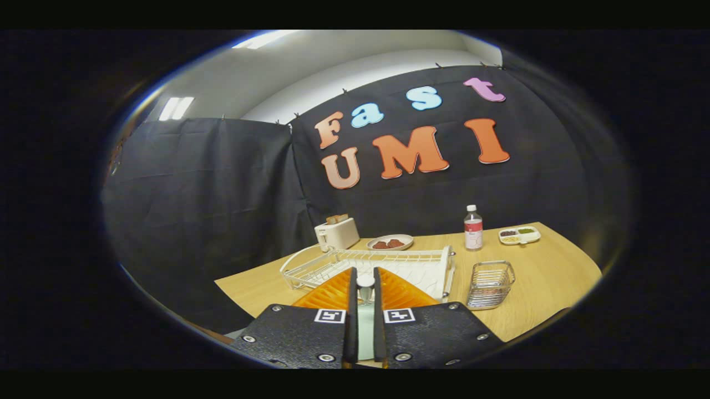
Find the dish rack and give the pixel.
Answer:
[370, 264]

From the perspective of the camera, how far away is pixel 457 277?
1.276 ft

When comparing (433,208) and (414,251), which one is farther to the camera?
(433,208)

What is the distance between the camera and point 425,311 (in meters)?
0.069

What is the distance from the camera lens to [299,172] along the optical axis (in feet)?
4.081

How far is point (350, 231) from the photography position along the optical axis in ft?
2.780

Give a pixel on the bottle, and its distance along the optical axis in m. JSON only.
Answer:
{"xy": [473, 228], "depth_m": 0.489}

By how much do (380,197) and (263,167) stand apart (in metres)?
0.827

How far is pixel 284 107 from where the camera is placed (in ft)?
4.426

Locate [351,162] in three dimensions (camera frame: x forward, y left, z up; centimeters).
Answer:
(99.1, 4.8, 28.4)

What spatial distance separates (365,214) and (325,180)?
368mm

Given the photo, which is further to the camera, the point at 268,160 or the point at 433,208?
the point at 268,160

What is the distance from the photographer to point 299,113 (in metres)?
1.248

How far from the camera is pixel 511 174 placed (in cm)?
57.5

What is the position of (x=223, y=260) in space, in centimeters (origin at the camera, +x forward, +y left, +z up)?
(81.7, 82.6, -37.3)

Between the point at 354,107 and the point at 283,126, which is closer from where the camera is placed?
the point at 354,107

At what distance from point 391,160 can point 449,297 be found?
73.9 centimetres

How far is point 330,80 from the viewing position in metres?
1.066

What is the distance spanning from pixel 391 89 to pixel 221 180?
1.162 m
